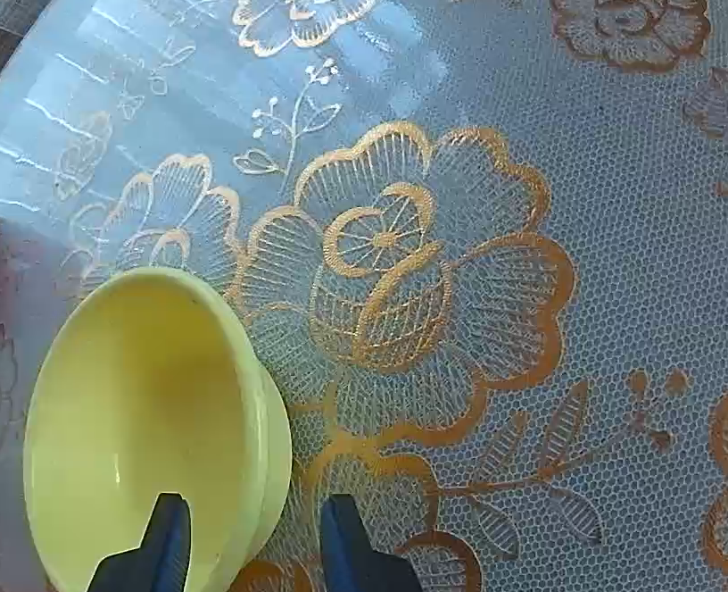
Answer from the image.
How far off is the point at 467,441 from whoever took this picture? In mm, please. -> approximately 135 millimeters
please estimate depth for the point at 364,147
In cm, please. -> approximately 18 centimeters
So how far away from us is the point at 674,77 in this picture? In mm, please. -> approximately 132 millimeters
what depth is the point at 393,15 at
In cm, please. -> approximately 19 centimeters
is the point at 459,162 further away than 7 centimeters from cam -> yep
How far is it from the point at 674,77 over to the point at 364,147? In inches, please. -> approximately 4 inches
